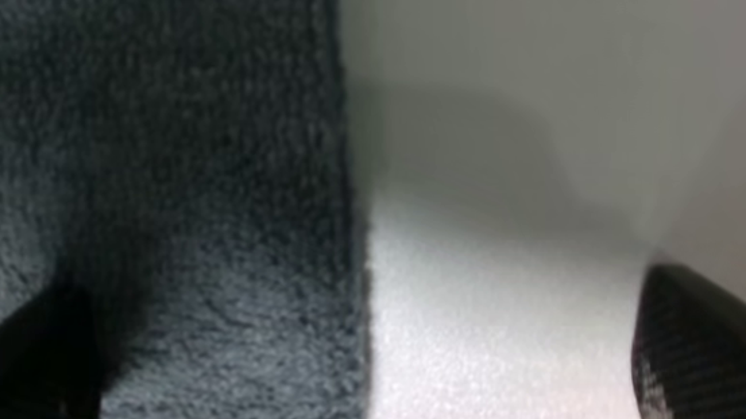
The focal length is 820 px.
[INFO] range to the towel @ (124, 78) from gripper tips: 0.05 m
